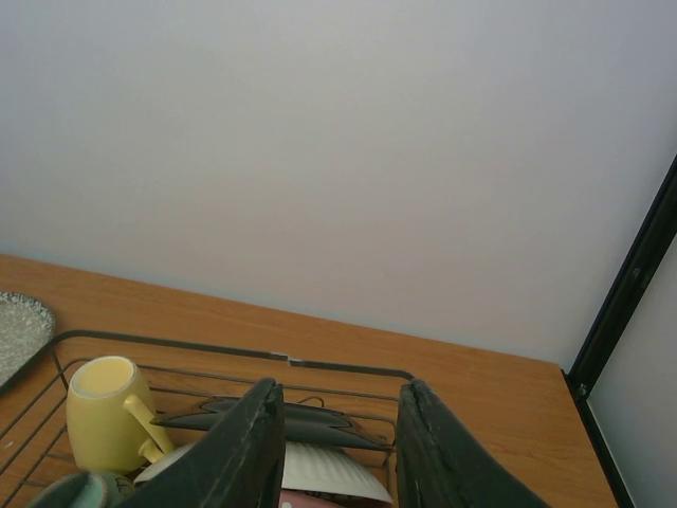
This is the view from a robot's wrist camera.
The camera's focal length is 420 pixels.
### the depth at the surface at column 119, row 269? No need to be exact. Write numbers in words.
Seventy-seven centimetres.

### Is the surface at column 177, row 424 less than 13 centimetres away from where the picture was taken? Write 1 for yes and 0 for no.
0

### What is the distance between the camera and the surface at column 347, row 74? No need to be exact. Write numbers in words.
Fifty-five centimetres.

